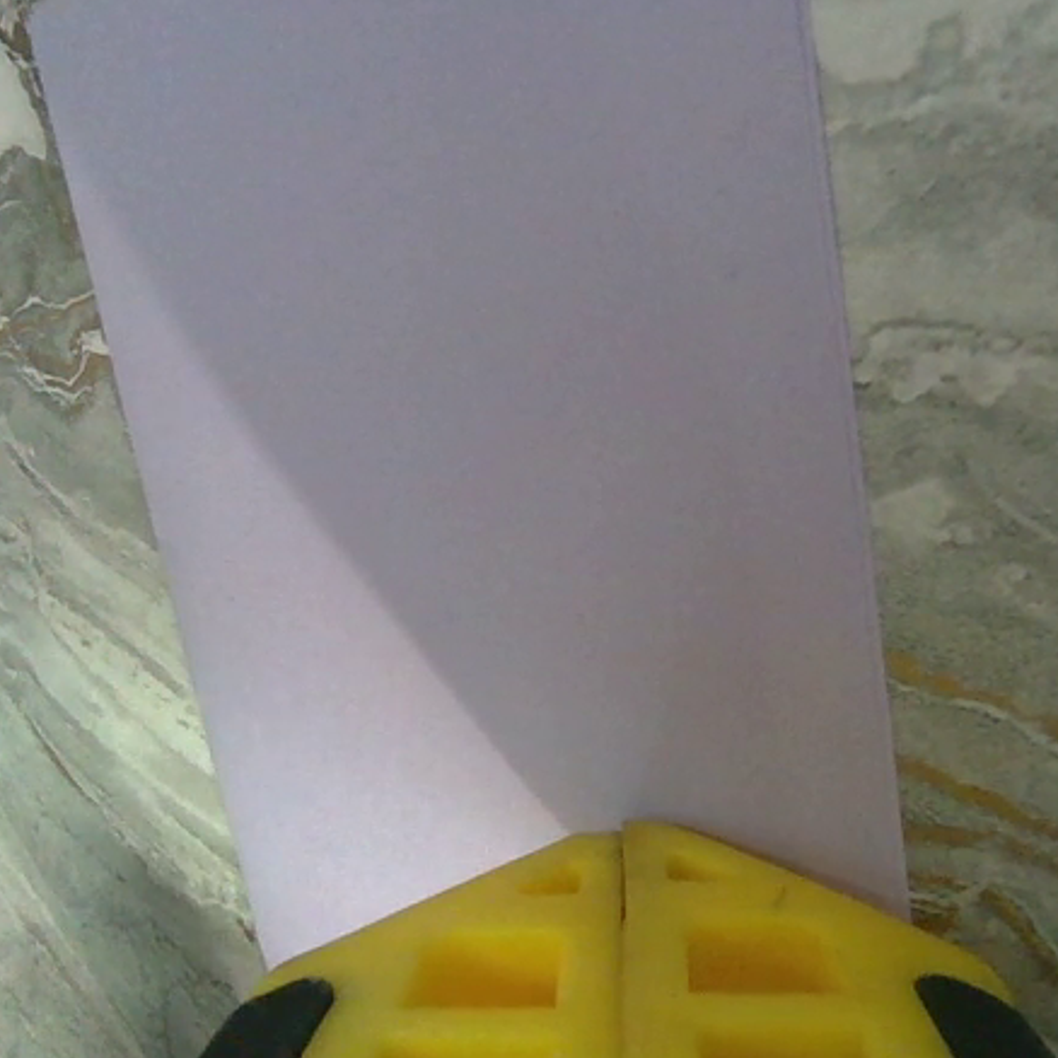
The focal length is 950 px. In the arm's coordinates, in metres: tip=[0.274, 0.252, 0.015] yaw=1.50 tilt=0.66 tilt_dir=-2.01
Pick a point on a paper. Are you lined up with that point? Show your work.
Paper: pixel (491, 421)
Going straight down, the gripper lands at: (637, 864)
Gap right in the picture ≈ -0.015 m
Gap up in the picture ≈ 0.045 m
Picture right, in the arm's axes = (cos(yaw), sin(yaw)) = (cos(1.50), sin(1.50)) = (0.071, 0.997)
Picture up, in the arm's axes = (-sin(yaw), cos(yaw)) = (-0.997, 0.071)
Move = gap right · picture right + gap up · picture up = -0.015 · (0.071, 0.997) + 0.045 · (-0.997, 0.071) = (-0.046, -0.012) m
Goal = tip + move = (0.274, 0.252) + (-0.046, -0.012) = (0.228, 0.240) m
Distance to move = √((-0.046)² + (-0.012)²) = 0.048 m
Lined up (within 0.02 m)? 0.048 ≥ 0.02, so no
